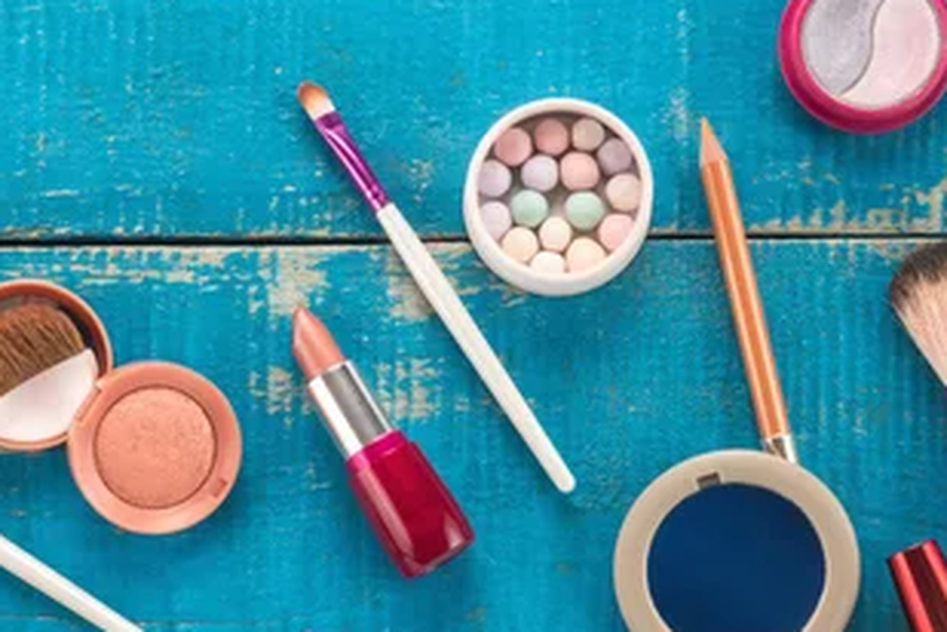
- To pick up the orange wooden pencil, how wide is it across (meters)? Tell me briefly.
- Around 0.007 m across.
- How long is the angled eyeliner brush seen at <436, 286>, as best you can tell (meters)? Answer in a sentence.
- It comes to about 0.127 m.
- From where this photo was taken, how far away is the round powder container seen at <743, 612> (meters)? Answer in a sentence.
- I'd estimate 0.650 m.
